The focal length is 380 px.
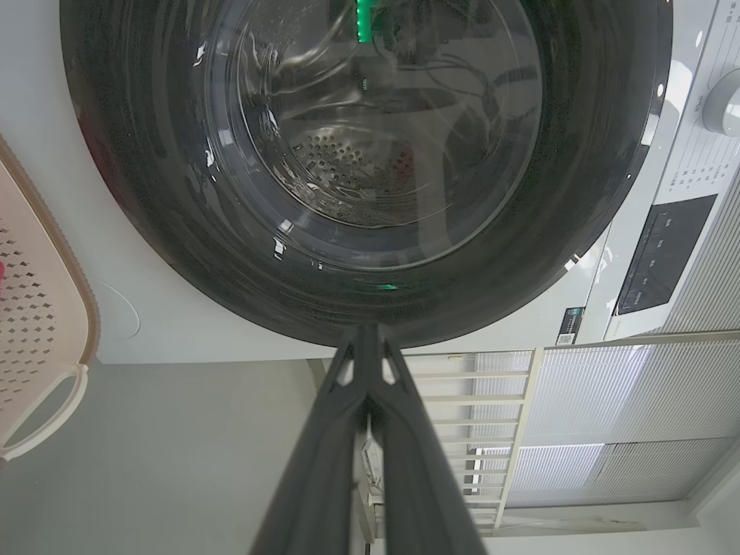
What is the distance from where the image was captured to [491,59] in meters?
0.33

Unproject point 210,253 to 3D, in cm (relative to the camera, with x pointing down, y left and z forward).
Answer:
(-2.5, 16.9, 40.4)

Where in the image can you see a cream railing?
(503, 401)

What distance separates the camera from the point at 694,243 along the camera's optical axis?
39.6 centimetres

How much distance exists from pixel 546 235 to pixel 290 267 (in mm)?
279

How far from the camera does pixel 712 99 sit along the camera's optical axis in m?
0.31

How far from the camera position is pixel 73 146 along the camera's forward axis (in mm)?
382

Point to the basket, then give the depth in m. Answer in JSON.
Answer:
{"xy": [64, 278], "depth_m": 0.403}

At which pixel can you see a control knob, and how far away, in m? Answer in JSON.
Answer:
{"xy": [734, 101], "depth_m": 0.303}

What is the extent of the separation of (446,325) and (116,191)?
1.247 feet

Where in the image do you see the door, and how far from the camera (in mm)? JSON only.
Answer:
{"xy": [579, 230], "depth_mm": 360}

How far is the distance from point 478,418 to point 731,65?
2001 millimetres

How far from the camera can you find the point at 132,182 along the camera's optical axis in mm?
366

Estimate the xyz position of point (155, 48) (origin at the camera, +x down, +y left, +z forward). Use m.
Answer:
(-0.191, 0.178, 0.315)

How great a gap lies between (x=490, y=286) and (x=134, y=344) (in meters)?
0.47

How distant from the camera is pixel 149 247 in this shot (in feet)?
1.40

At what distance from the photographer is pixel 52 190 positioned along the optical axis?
1.326 feet

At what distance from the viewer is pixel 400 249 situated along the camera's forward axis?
443 millimetres

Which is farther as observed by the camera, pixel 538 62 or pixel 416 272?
pixel 416 272
